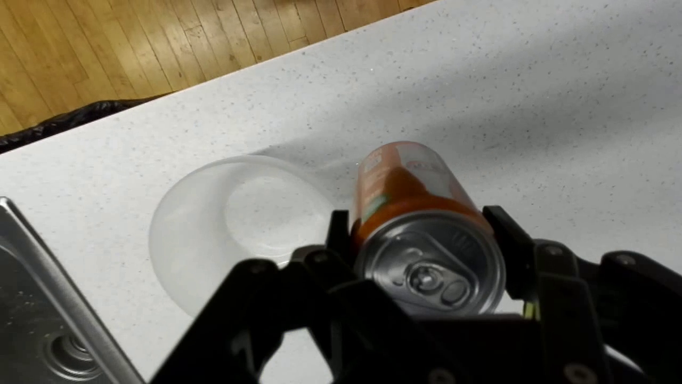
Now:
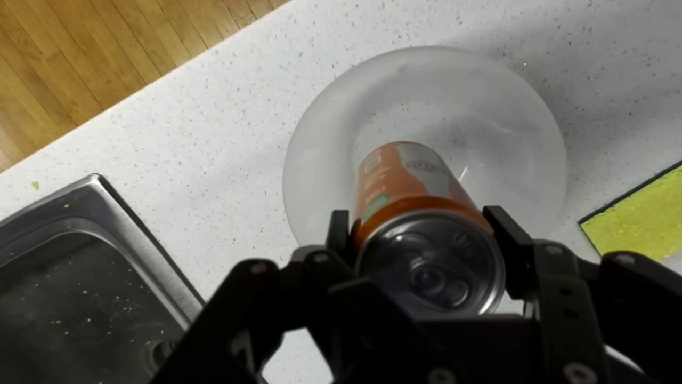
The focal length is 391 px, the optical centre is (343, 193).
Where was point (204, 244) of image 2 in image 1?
[96, 264]
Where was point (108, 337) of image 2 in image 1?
[8, 328]
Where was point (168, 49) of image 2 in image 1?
[113, 45]
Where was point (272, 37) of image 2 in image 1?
[164, 115]
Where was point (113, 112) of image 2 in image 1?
[24, 151]
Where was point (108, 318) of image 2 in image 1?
[10, 310]
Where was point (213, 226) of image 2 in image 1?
[106, 251]
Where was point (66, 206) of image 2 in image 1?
out of view
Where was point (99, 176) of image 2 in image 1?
[7, 199]
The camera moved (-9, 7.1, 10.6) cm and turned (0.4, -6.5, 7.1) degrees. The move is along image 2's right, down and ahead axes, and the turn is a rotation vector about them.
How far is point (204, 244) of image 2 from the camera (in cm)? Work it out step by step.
In image 1: (96, 264)
Lens distortion: small
Without the rotation = (96, 264) rotated by (-0.4, 6.5, -7.1) degrees = (164, 288)
Shift in y = 288 − 244 = 44 px
Pixels from centre = 288 − 193 = 95 px
Depth = (focal length × move down − pixels from centre × move ahead) ÷ shift = (391 × 7.1 − 95 × 10.6) ÷ 44 = (2776.1 − 1007) ÷ 44 = 1769.1 ÷ 44 = 40.2 cm
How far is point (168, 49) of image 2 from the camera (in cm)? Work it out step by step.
In image 1: (113, 45)
Lens distortion: small
Without the rotation = (113, 45) rotated by (-0.4, 6.5, -7.1) degrees = (155, 82)
Shift in y = 82 − 49 = 33 px
Pixels from centre = 82 − 193 = -111 px
Depth = (focal length × move down − pixels from centre × move ahead) ÷ shift = (391 × 7.1 − (-111) × 10.6) ÷ 33 = (2776.1 − (-1176.6)) ÷ 33 = 3952.7 ÷ 33 = 119.8 cm
